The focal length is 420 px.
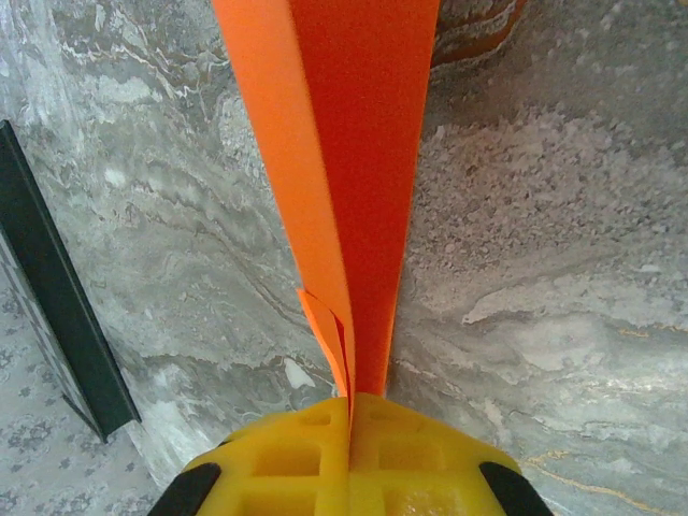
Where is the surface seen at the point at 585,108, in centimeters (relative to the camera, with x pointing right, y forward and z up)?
(5.0, 8.7, 3.2)

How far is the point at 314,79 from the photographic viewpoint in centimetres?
9.7

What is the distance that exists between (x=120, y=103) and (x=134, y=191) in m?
0.055

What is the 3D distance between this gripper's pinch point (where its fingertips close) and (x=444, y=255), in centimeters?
5.6

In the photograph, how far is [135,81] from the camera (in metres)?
0.208

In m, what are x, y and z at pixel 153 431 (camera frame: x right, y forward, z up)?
(-0.225, 0.488, -0.203)

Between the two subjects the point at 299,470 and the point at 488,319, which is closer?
the point at 299,470

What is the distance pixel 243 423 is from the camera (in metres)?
0.285

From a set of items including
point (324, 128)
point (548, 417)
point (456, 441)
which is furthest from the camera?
point (548, 417)

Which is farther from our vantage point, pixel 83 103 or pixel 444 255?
pixel 83 103

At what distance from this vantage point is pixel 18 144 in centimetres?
40.1

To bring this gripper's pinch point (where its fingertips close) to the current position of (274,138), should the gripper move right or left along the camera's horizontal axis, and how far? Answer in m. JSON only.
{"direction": "left", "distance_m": 0.022}

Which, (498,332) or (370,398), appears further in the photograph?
(498,332)

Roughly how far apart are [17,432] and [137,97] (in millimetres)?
567

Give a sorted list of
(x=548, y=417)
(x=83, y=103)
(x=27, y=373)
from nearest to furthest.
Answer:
(x=548, y=417) → (x=83, y=103) → (x=27, y=373)

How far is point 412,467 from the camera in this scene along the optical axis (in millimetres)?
72

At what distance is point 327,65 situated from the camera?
0.312ft

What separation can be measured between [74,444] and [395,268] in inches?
26.41

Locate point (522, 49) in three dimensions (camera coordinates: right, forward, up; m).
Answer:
(0.039, 0.091, 0.046)

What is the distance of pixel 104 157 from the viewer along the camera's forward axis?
0.271m

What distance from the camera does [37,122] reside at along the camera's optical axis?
339 mm

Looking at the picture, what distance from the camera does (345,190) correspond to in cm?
10.8

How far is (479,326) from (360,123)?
0.227 ft

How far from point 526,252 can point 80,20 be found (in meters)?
0.255

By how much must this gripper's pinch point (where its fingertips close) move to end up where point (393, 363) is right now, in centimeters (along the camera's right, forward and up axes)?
(1.7, 6.6, -0.5)

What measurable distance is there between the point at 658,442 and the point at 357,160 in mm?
103

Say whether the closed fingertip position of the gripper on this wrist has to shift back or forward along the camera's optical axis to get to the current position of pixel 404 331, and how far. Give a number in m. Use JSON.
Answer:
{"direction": "forward", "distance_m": 0.055}
